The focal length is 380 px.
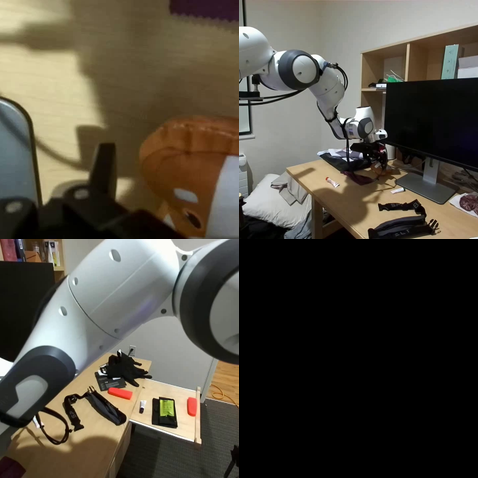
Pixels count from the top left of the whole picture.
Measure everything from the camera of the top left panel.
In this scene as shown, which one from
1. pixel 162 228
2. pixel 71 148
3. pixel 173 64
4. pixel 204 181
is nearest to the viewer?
pixel 162 228

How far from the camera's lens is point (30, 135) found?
0.231m

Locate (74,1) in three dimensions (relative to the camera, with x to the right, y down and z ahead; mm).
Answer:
(-21, -55, 180)

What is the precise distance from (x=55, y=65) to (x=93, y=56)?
22 mm

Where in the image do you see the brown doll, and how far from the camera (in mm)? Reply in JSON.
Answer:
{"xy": [189, 160], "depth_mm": 175}

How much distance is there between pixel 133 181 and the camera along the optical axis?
0.247 meters

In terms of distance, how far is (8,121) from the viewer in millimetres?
224

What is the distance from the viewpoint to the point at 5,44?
0.652ft

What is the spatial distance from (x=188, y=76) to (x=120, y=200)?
107 millimetres

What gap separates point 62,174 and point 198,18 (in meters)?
0.134

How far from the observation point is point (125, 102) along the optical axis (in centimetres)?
21.0

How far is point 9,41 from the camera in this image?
0.648 feet

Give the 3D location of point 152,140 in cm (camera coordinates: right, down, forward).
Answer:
(1.7, 1.1, 18.8)

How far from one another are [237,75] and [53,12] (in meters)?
0.097

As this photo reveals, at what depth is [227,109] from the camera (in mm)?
205

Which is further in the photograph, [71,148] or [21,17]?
[71,148]

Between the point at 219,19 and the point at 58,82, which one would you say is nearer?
the point at 219,19

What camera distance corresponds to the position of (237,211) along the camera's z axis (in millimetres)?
167
